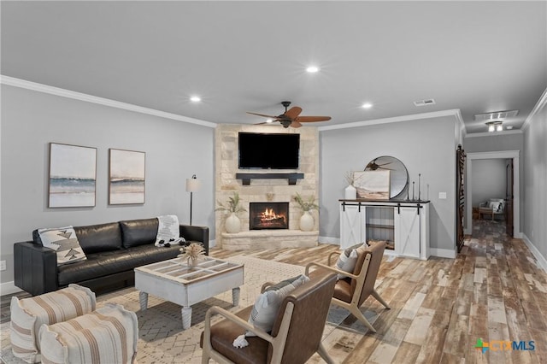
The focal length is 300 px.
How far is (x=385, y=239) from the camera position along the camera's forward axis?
630 cm

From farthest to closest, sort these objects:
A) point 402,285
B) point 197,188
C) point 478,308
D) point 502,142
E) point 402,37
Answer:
point 502,142 > point 197,188 > point 402,285 > point 478,308 > point 402,37

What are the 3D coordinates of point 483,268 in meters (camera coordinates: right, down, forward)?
(3.52, 1.46, 5.12)

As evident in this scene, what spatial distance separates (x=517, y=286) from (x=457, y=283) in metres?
0.75

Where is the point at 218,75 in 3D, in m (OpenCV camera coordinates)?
(-0.72, -1.38, 3.96)

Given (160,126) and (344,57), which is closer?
(344,57)

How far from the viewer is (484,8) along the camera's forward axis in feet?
8.04

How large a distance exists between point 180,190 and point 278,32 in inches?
167

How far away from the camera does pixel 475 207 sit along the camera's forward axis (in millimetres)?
12234

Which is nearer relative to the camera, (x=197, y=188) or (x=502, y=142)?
(x=197, y=188)

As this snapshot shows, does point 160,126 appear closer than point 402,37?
No

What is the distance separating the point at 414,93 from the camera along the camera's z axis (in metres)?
4.70

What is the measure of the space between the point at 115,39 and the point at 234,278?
2749 millimetres

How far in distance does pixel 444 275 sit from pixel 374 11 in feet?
13.2

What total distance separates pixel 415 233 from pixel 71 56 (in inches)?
233

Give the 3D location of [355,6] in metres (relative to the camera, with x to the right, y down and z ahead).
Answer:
(0.65, -1.39, 2.42)

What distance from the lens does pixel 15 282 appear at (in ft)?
12.5

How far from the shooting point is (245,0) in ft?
7.70

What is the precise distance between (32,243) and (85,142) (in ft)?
5.56

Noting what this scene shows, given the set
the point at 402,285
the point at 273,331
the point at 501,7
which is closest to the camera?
the point at 273,331

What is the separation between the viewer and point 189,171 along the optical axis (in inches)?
253

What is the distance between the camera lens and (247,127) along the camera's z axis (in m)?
6.98

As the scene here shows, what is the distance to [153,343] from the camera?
273 centimetres
